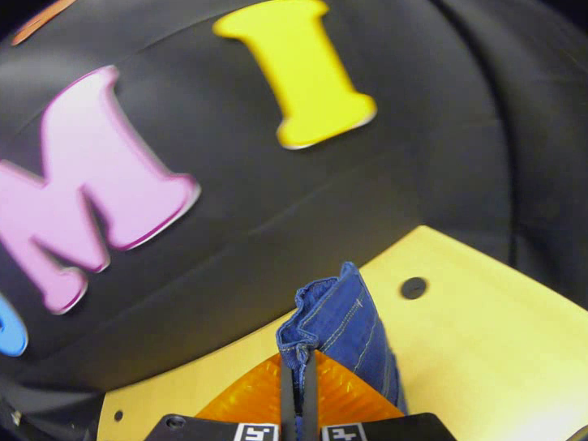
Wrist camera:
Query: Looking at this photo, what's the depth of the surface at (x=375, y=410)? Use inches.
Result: 2.5 in
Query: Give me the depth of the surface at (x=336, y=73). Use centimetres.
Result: 38.1 cm
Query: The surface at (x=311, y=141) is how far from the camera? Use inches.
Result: 16.3 in
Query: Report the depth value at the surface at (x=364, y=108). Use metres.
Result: 0.421 m
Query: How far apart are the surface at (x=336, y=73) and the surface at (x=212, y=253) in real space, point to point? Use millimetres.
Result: 419 mm
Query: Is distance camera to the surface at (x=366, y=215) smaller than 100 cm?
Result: yes
